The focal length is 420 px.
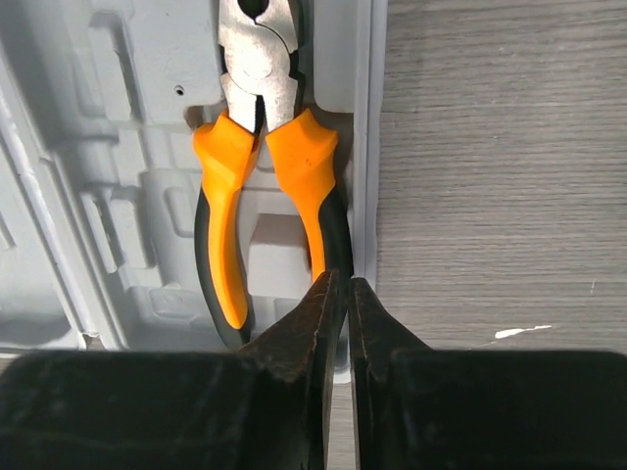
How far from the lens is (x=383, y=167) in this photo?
15.8 centimetres

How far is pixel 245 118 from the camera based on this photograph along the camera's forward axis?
13.4cm

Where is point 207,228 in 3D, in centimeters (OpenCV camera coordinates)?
(-3.8, -0.2, 15.7)

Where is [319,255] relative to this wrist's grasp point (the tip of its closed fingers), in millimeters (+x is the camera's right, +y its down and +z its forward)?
(-8, -10, 2)

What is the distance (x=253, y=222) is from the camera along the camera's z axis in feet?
0.551

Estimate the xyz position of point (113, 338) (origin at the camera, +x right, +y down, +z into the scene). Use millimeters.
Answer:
(-88, 46, 194)

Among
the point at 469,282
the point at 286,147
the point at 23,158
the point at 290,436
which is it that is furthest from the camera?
the point at 469,282

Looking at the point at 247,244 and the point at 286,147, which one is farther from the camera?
the point at 247,244

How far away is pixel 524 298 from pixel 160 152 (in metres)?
0.160

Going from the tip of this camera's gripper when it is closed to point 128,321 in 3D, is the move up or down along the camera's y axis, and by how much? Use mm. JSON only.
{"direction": "down", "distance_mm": 22}

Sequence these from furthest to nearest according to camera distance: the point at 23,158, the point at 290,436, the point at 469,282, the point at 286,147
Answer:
the point at 469,282, the point at 23,158, the point at 286,147, the point at 290,436

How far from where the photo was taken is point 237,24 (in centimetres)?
12.1

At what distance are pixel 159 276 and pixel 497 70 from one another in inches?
6.10

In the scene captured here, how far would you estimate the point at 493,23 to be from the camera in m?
0.128

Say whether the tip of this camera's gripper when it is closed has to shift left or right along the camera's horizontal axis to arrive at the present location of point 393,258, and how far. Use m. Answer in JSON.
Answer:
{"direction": "right", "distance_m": 0.024}

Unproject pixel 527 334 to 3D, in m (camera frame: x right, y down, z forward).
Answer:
(0.099, 0.046, 0.187)

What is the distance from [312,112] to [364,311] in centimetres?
6.9

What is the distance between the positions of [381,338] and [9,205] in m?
0.174

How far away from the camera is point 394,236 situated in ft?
0.566

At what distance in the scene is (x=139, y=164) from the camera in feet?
0.526

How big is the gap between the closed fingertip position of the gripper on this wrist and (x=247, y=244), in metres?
0.044

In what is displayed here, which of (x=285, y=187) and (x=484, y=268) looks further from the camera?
(x=484, y=268)

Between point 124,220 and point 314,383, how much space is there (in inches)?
4.89

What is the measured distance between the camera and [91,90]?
151mm

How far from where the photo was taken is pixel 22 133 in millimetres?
152

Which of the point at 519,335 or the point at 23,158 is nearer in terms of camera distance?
the point at 23,158

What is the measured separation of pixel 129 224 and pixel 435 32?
0.131 m
